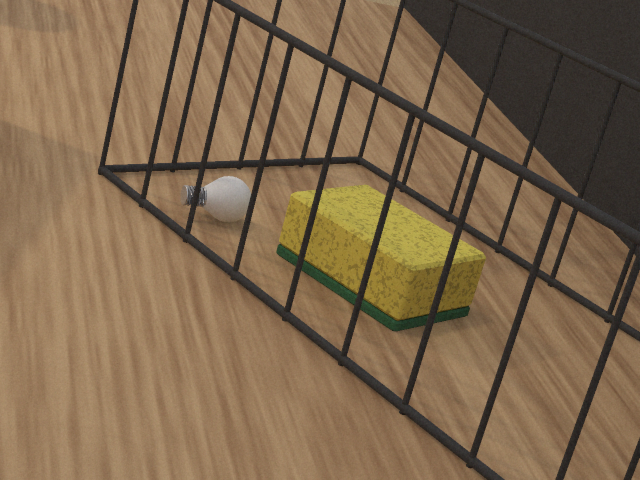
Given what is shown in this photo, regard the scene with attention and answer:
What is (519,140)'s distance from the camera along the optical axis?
1135 mm

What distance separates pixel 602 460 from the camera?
671 millimetres

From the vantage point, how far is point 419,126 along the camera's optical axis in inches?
36.72

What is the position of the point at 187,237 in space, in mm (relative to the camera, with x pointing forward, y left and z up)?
(780, 72, 1)

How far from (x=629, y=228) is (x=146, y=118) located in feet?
1.545

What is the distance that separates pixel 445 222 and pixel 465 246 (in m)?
0.142

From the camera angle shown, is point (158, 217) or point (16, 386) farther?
point (158, 217)

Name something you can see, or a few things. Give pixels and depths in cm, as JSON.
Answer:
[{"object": "bulb", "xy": [221, 198], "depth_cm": 81.0}]

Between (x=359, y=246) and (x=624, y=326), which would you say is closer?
(x=359, y=246)

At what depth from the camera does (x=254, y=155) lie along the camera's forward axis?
37.20 inches

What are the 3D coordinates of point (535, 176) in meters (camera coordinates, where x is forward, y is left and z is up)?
(0.593, -0.089, 0.026)

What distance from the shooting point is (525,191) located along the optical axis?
101.8 centimetres

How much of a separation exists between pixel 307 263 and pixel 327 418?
0.157m

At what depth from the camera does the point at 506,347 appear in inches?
24.06

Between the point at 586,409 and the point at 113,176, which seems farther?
the point at 113,176

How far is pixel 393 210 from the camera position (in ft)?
2.624

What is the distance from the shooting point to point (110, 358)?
2.112 feet

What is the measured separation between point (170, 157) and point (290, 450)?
0.335 metres
